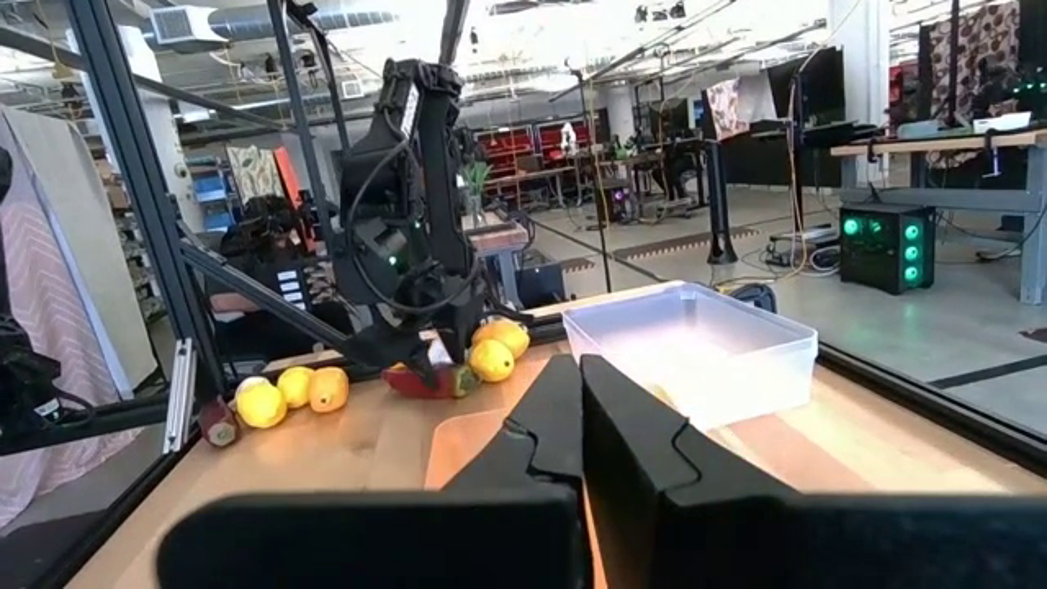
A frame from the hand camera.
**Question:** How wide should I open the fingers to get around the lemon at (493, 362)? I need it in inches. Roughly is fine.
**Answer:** 2 in.

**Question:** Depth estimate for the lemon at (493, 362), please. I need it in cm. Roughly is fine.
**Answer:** 66 cm.

